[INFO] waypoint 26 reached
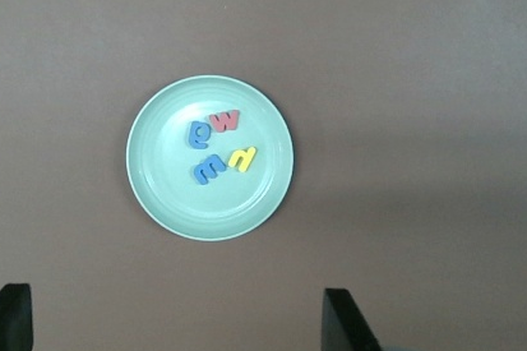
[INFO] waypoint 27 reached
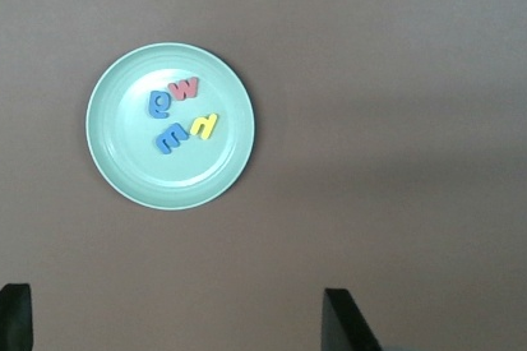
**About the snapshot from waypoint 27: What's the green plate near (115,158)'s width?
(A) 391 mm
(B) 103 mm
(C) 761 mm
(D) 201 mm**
D

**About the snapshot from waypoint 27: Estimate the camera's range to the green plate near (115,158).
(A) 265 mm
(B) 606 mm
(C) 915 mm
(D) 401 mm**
B

